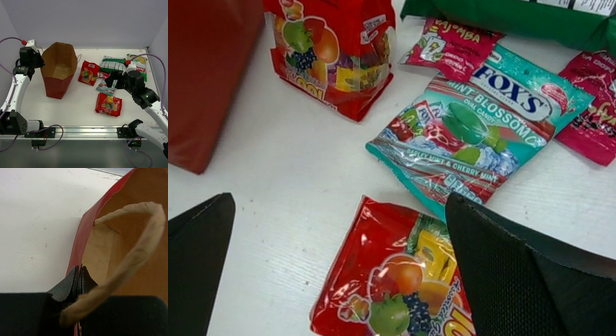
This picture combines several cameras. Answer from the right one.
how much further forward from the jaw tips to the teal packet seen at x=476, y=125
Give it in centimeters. 16.1 centimeters
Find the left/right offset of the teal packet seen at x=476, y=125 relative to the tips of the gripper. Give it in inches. 5.3 inches to the right
